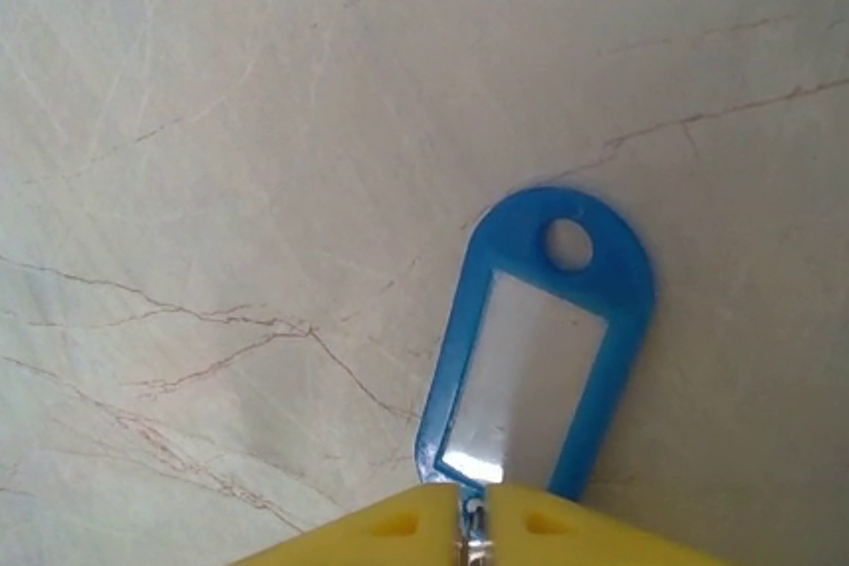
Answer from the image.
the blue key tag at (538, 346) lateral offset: Right by 0.8 cm
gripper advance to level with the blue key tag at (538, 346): 0.7 cm
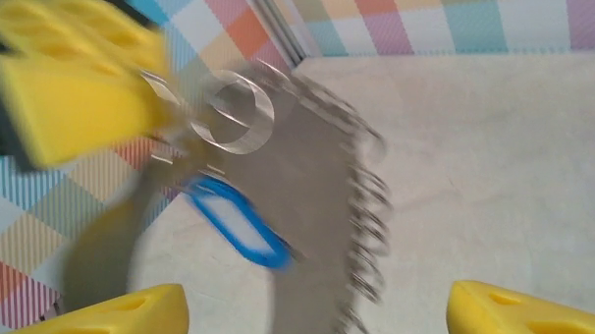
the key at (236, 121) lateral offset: Left by 2.4 cm
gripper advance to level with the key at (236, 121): 4.4 cm
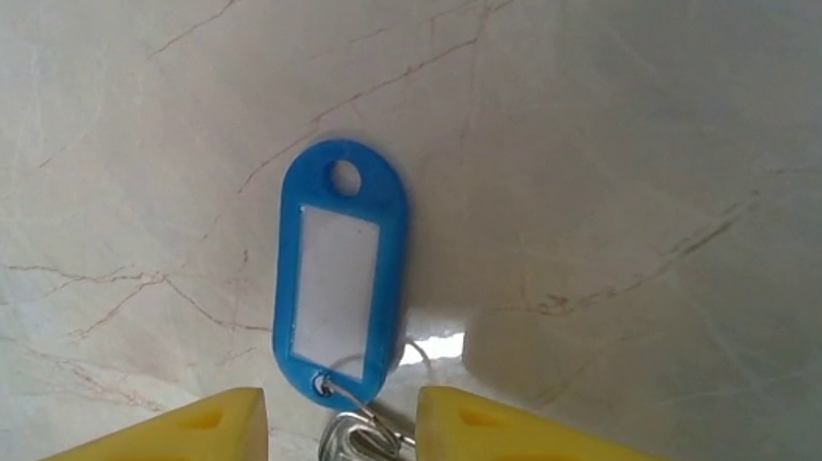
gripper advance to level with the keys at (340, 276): 1.8 cm
